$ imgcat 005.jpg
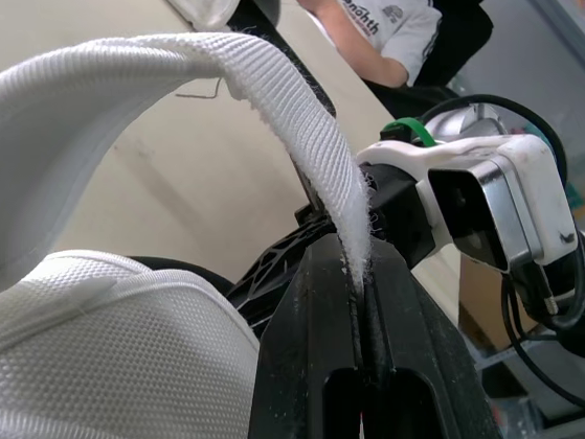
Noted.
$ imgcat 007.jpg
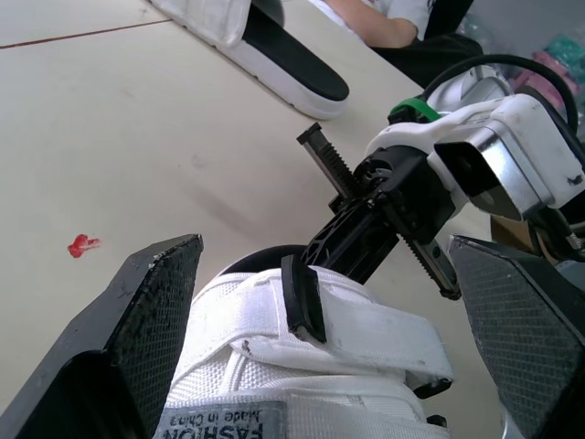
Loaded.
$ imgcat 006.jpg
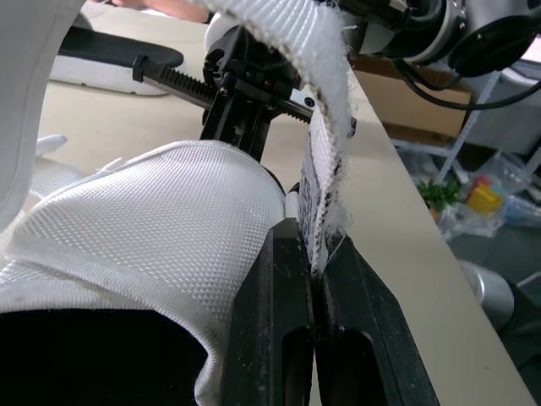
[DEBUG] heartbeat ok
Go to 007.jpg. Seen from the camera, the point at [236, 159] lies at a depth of 0.266 m.
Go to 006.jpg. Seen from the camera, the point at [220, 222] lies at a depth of 0.092 m.
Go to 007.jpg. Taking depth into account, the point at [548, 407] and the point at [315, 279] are 0.065 m apart.
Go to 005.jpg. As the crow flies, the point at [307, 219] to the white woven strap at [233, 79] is 0.145 m.
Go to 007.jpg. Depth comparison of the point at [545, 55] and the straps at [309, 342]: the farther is the point at [545, 55].
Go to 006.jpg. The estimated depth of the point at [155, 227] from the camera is 0.085 m.
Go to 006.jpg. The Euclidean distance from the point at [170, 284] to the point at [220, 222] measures 0.025 m.
